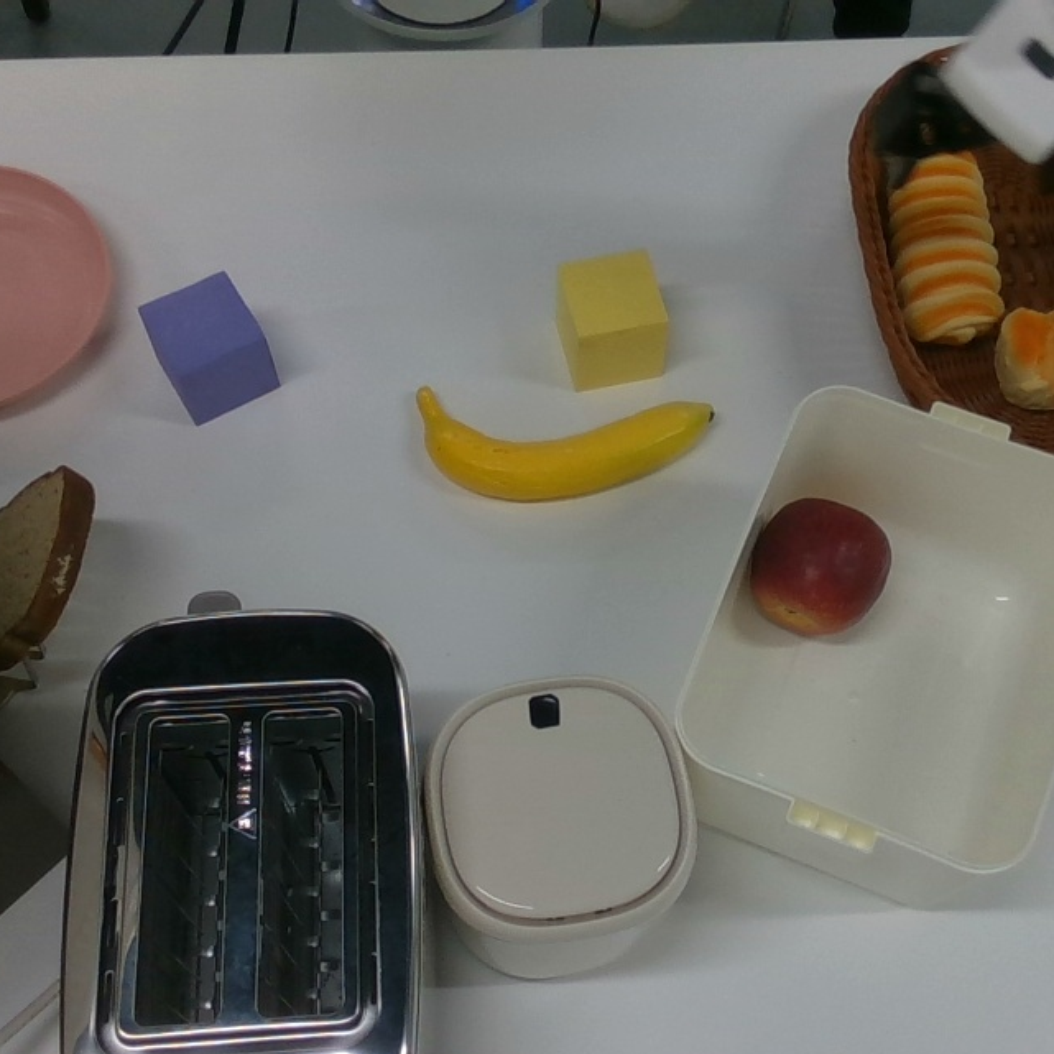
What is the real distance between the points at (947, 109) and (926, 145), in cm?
2.2
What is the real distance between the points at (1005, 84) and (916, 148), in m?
0.151
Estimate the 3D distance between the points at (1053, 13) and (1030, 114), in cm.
4.7
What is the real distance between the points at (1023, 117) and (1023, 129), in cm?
0.5
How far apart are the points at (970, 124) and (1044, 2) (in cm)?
12.7
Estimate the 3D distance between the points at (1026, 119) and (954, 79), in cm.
4.0
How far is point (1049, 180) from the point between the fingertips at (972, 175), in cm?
4.5
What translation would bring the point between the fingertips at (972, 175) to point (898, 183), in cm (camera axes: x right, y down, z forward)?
-4.8, 0.8, -1.1
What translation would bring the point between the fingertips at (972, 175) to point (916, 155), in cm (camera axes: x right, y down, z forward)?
-4.6, 0.3, -5.0
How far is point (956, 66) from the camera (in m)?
0.696
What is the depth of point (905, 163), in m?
0.867
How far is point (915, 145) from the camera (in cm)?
84.0
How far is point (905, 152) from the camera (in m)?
0.847
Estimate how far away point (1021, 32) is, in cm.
68.7
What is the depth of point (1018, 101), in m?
0.688
